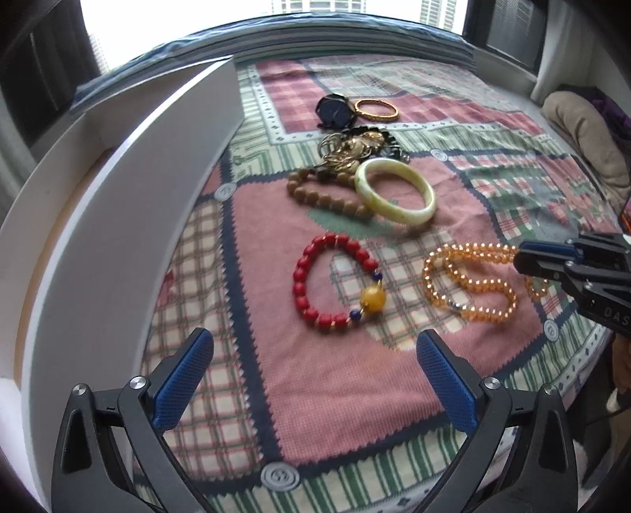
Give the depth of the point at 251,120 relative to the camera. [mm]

283 mm

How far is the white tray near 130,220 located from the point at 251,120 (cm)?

22.9 cm

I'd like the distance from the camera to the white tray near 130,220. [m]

0.126 m

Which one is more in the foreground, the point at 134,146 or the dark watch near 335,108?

the point at 134,146

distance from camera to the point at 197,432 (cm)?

10.9 cm

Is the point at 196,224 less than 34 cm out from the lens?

yes

